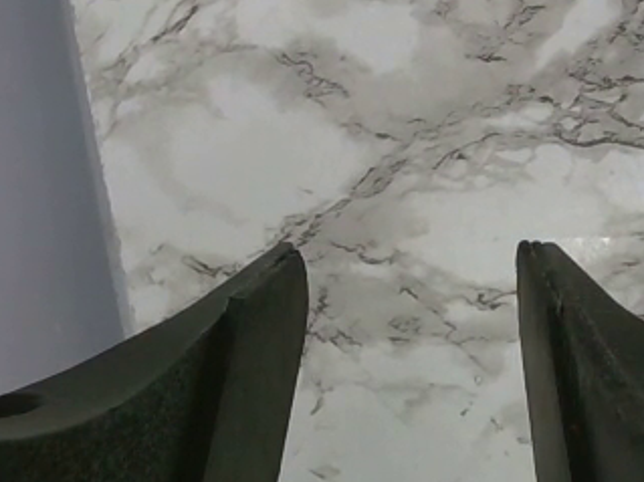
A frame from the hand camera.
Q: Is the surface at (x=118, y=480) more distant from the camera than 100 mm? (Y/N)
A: N
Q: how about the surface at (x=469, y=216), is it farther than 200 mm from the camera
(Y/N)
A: Y
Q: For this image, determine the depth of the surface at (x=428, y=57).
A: 313 mm
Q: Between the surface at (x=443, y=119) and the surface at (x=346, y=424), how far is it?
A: 131 mm
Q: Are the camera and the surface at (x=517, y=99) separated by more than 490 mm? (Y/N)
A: N
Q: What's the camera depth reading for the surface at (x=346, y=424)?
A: 336 mm
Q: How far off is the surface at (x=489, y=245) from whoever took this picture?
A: 300 mm
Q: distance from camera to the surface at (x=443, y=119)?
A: 310 mm
